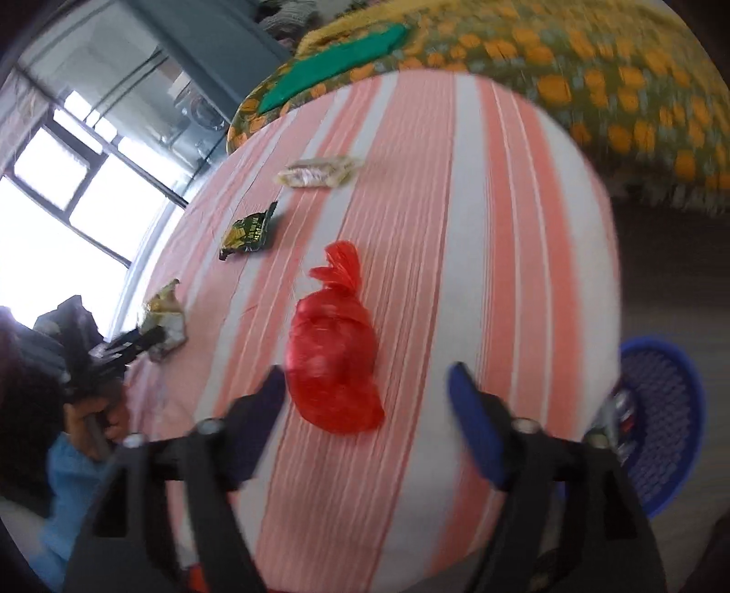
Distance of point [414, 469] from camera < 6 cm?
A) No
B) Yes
A
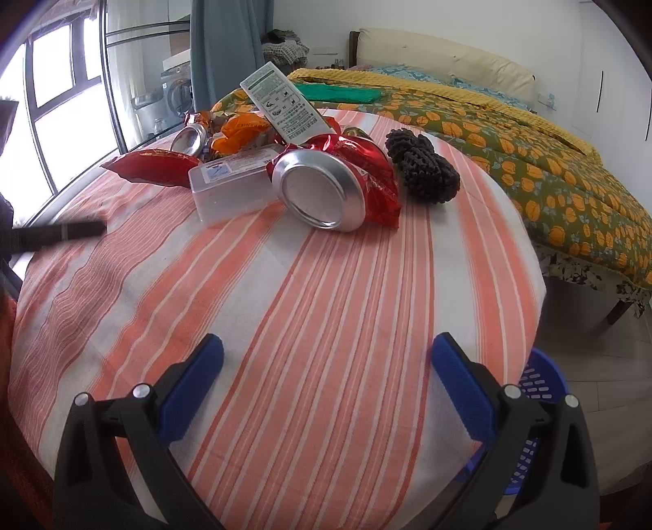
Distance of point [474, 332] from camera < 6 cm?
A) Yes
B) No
B
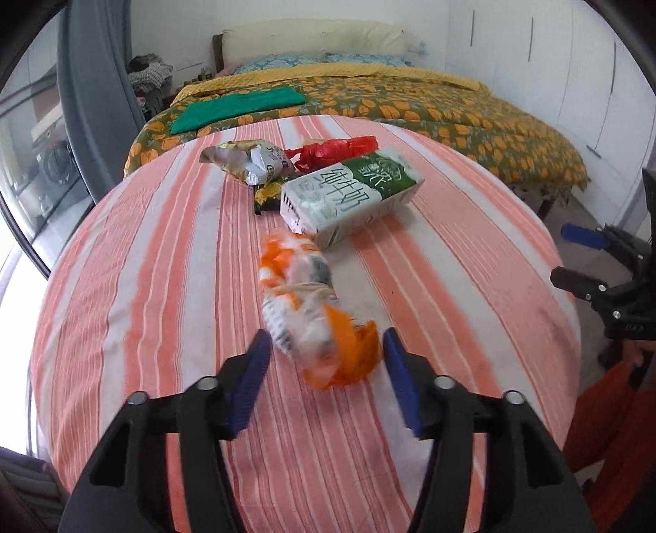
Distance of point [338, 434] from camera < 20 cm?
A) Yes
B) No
A
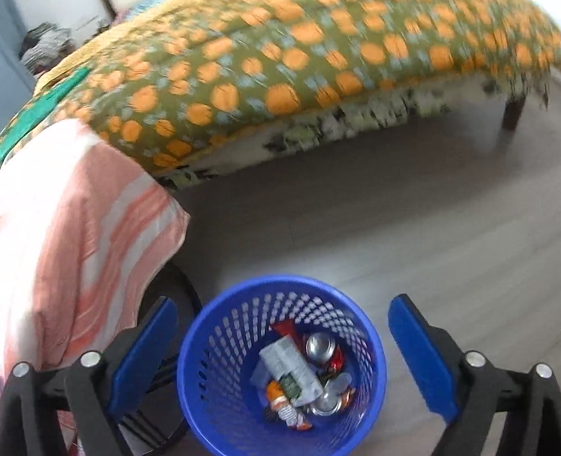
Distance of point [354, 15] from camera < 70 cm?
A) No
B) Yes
B
